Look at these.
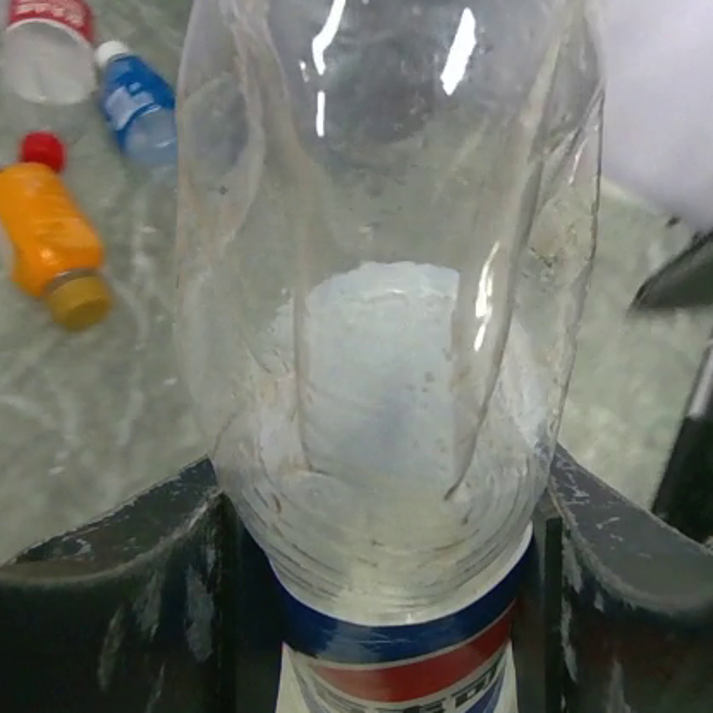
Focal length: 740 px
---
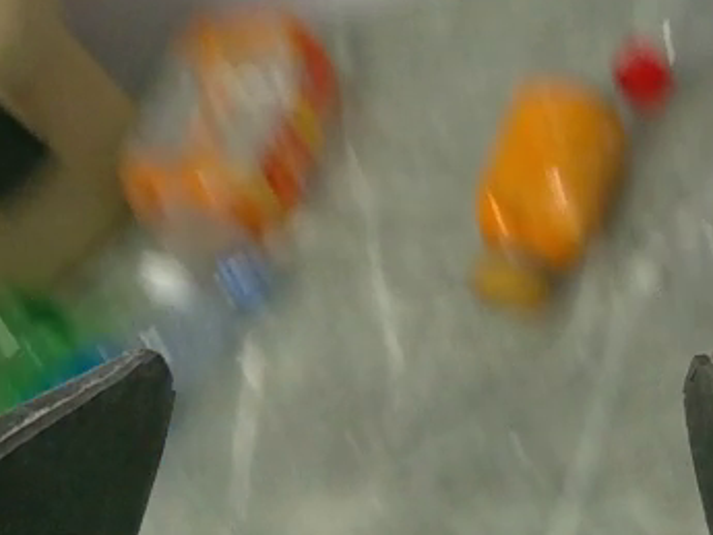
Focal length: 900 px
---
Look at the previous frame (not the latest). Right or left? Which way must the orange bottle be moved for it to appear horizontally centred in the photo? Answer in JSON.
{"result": "right"}
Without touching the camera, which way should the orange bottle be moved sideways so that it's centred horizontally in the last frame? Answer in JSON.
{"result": "left"}
